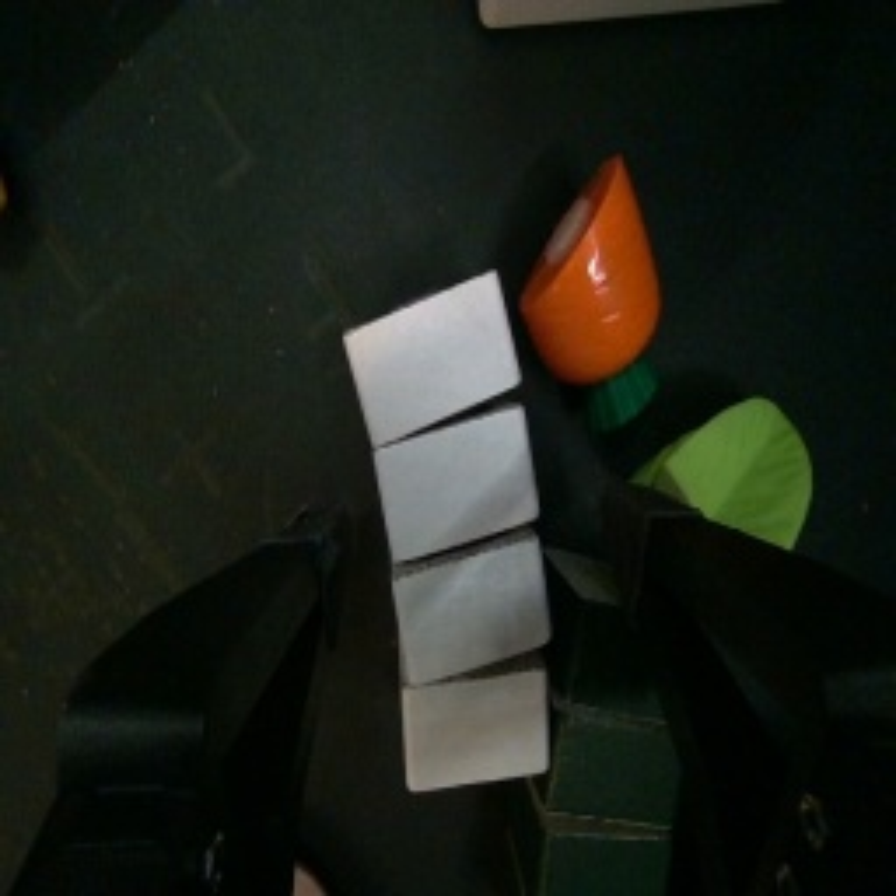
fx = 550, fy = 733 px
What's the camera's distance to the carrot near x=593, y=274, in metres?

Roughly 0.140 m

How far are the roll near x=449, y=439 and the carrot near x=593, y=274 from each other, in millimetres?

Roughly 48 mm

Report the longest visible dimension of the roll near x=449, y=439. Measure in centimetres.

Roughly 3.6 cm

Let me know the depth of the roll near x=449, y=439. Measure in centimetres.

Roughly 13.4 cm

